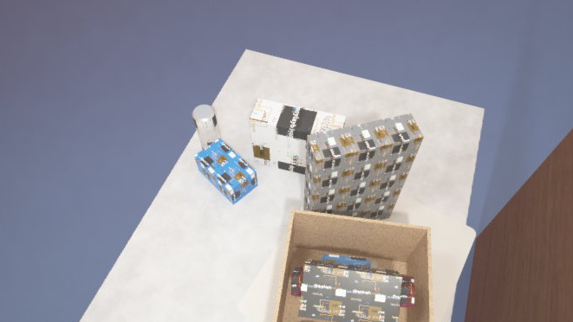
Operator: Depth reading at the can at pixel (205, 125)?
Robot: 100.5 cm
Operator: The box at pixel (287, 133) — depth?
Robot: 94.3 cm
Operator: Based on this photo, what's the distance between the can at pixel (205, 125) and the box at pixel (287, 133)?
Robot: 20.1 cm
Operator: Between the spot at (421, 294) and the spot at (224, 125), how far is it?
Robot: 65.4 cm
